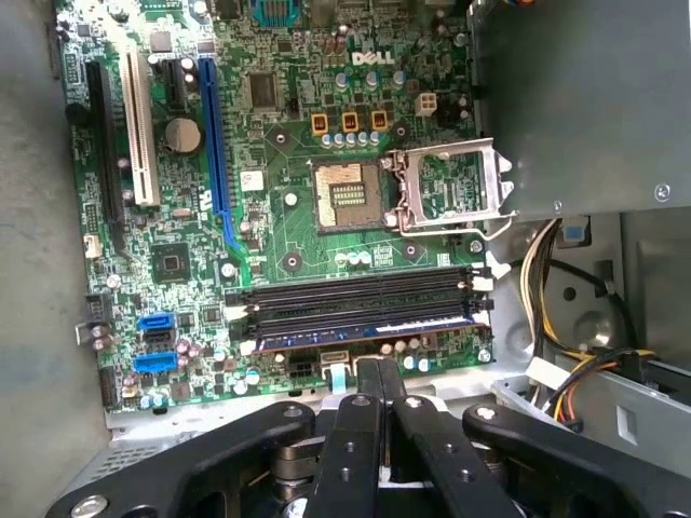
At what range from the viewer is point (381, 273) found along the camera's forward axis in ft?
0.871

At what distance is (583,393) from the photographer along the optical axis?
0.263 metres

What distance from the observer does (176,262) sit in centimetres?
25.3

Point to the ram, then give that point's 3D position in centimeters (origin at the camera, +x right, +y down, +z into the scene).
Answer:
(367,334), at (1.2, 4.1, 25.1)

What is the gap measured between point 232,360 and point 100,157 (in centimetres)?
13.9

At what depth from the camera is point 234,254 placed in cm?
25.7

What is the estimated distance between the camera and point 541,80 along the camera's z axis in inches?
8.42

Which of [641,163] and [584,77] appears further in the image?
[584,77]

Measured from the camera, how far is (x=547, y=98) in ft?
0.690

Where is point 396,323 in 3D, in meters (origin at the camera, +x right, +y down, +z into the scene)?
(0.031, 0.037, 0.265)

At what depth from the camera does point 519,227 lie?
0.290 m

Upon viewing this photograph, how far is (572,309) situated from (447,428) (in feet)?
0.779

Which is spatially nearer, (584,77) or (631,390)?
(584,77)

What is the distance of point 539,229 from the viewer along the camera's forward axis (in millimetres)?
281

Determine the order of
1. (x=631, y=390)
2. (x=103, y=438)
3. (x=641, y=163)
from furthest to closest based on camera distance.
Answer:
(x=103, y=438) → (x=631, y=390) → (x=641, y=163)

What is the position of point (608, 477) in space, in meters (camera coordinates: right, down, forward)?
(0.050, 0.041, 0.081)

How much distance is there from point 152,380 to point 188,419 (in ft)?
0.114

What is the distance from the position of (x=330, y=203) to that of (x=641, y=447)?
0.215 m
